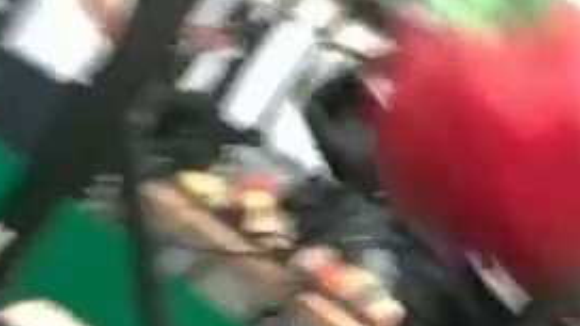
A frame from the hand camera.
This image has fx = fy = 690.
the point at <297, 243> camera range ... 161.5 cm
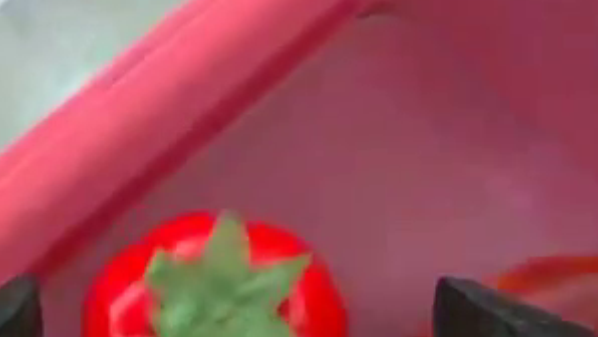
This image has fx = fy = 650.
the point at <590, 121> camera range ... 21.2 cm
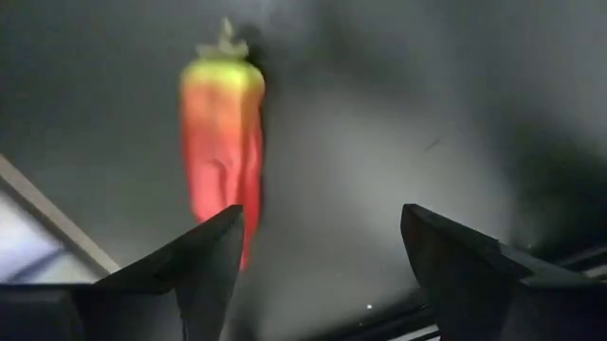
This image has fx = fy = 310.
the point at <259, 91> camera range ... 15.3 cm
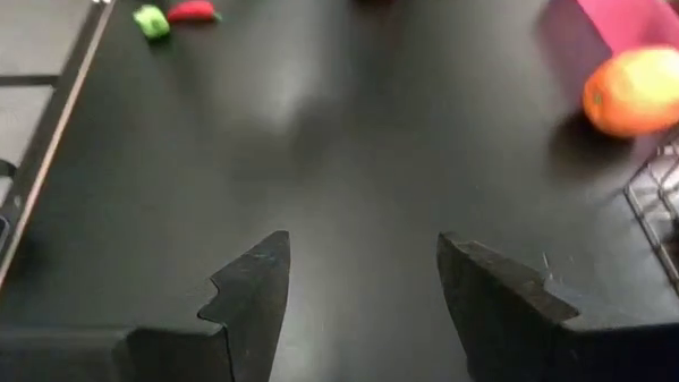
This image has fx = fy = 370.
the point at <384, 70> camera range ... 36.8 cm
